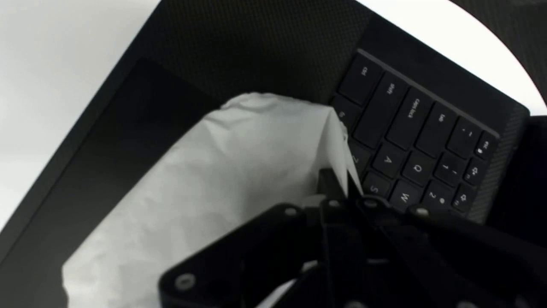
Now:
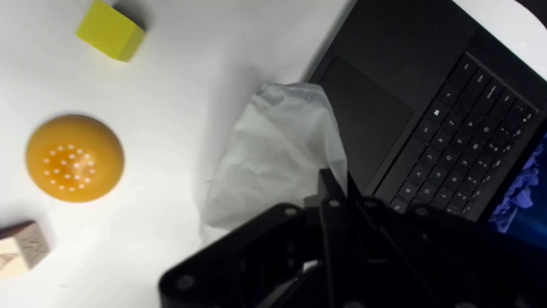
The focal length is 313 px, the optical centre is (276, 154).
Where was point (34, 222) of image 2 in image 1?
out of view
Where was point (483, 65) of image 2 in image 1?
[391, 68]
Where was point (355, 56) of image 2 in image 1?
[176, 58]
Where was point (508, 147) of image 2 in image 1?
[464, 196]
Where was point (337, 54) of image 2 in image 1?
[144, 56]
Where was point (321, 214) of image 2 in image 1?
on the gripper
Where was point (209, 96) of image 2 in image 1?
out of view
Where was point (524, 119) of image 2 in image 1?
[478, 150]
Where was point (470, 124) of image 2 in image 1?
[389, 159]
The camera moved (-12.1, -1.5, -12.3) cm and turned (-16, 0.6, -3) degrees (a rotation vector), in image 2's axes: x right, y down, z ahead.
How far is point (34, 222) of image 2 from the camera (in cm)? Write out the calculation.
In image 1: out of view, so can't triangulate
Depth ≈ 25.8 cm
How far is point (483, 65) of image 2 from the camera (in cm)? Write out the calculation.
In image 1: (391, 68)
Lens distortion: small
Corrected for the turn = (391, 68) rotated by (16, -0.6, 3) degrees = (409, -29)
Disparity in y = -29 - 65 = -94 px
Pixels from centre = -29 - 154 = -183 px
Depth = (focal length × move down - pixels from centre × move ahead) / disparity = (313 × (-1.5) - (-183) × (-12.3)) / (-94) = (-469.5 - 2250.9) / (-94) = -2720.4 / (-94) = 28.9 cm
